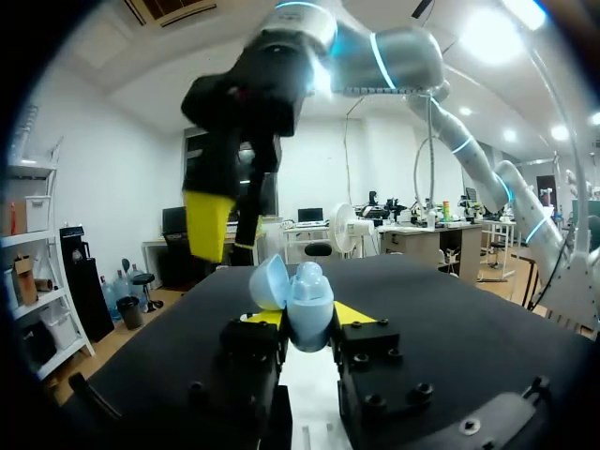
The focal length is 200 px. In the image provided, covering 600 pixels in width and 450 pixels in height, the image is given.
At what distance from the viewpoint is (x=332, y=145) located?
278.4 cm

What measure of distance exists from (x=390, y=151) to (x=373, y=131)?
407 millimetres

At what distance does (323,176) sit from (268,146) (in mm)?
2752

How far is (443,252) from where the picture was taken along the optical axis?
1586 mm

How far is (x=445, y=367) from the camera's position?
0.135 m

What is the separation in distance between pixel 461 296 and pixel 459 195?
366.3cm

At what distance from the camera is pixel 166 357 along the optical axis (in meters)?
0.170

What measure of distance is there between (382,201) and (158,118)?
3576mm

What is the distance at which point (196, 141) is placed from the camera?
2.760 metres

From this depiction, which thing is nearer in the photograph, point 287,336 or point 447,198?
point 287,336

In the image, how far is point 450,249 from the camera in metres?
1.554

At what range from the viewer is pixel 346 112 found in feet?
8.812

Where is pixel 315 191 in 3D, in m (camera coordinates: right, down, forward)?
(0.096, -0.541, 2.827)

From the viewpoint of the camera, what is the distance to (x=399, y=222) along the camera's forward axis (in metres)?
2.005

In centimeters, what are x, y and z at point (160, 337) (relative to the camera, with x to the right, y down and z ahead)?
(-23.7, 17.3, 21.4)

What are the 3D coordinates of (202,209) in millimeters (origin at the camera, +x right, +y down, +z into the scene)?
(-55, -10, 92)

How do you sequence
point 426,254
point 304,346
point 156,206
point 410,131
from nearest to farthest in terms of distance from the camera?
point 304,346, point 426,254, point 156,206, point 410,131

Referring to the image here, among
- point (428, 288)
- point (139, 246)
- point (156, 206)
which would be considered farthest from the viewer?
point (156, 206)

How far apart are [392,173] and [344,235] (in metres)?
2.038

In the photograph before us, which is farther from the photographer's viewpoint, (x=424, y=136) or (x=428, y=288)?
(x=424, y=136)

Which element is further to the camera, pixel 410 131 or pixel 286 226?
pixel 410 131

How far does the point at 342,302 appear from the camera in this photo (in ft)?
1.173

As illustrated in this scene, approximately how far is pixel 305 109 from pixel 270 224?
70.29 inches
